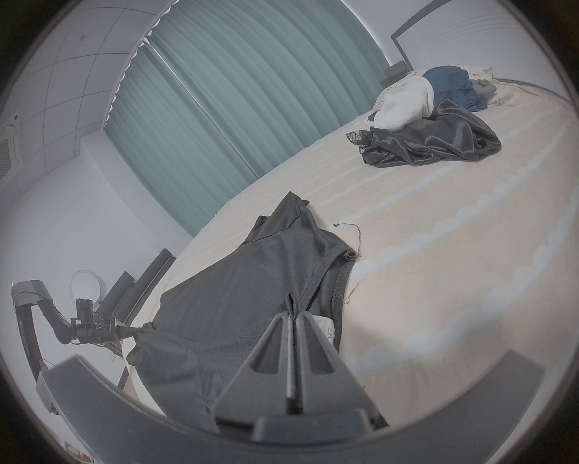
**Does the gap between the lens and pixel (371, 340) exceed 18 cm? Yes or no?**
No.

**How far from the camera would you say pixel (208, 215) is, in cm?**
205.1

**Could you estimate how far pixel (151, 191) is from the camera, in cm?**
185.4

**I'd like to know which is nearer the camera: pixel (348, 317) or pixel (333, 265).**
pixel (348, 317)

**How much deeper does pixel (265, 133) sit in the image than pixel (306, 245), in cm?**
115.0

